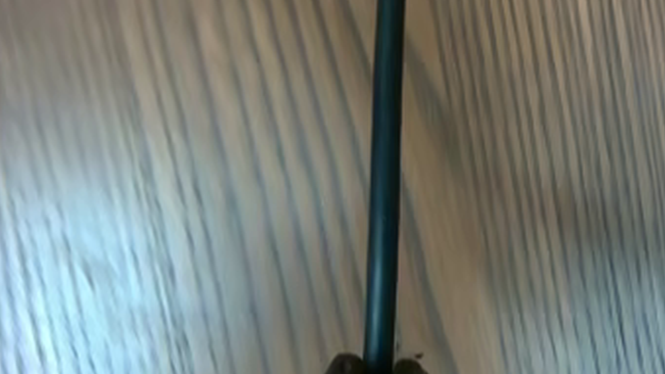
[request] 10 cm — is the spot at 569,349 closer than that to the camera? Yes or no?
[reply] no
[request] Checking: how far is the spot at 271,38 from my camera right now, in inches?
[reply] about 6.6 in
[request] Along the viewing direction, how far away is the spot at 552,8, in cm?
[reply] about 15.5 cm
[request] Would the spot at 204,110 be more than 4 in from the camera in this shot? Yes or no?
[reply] yes
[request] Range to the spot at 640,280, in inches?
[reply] about 6.1 in
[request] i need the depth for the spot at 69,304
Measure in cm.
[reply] about 17.9 cm
